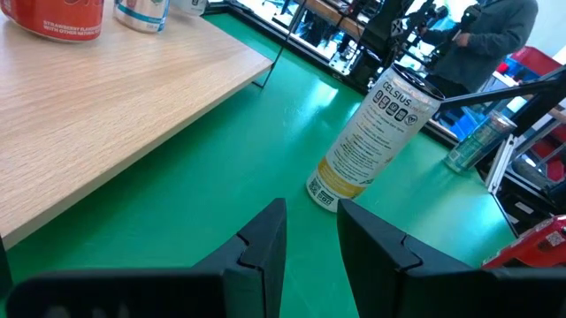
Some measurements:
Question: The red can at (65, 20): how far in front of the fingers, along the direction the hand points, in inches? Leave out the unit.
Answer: 6.0

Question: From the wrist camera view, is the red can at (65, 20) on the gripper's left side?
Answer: Yes

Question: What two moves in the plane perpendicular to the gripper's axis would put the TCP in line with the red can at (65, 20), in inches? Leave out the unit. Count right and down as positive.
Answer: [-7.3, -3.3]

